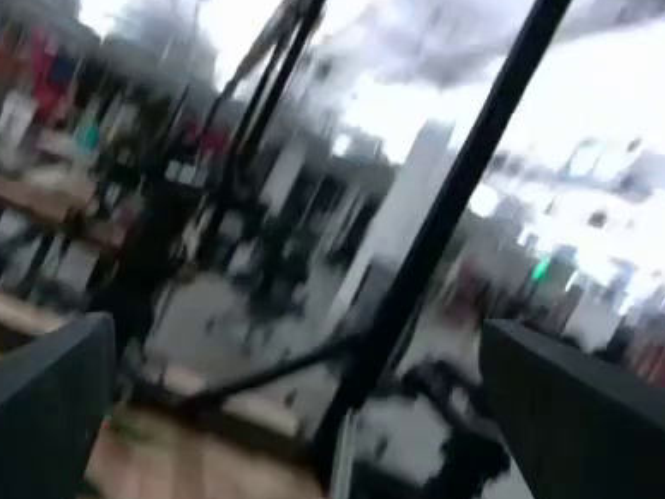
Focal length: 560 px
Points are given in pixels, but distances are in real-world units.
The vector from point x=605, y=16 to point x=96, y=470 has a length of 3861 millimetres.
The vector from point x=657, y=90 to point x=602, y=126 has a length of 348 millimetres.
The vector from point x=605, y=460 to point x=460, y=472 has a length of 932 millimetres.
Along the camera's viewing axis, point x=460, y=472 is 935 millimetres out.
